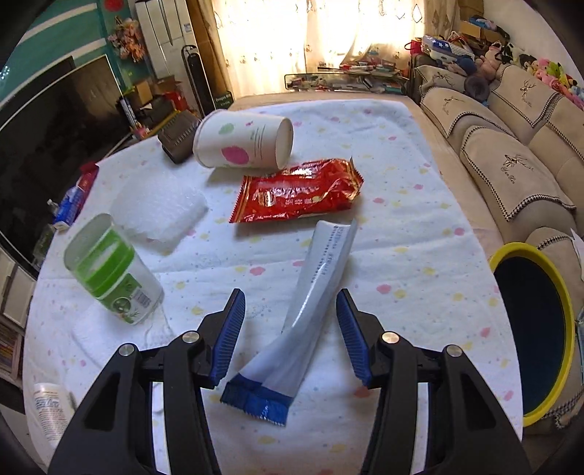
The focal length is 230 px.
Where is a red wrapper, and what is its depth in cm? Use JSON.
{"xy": [319, 187], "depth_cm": 17.5}
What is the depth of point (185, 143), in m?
0.25
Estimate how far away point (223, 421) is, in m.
0.10
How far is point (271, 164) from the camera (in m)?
0.20
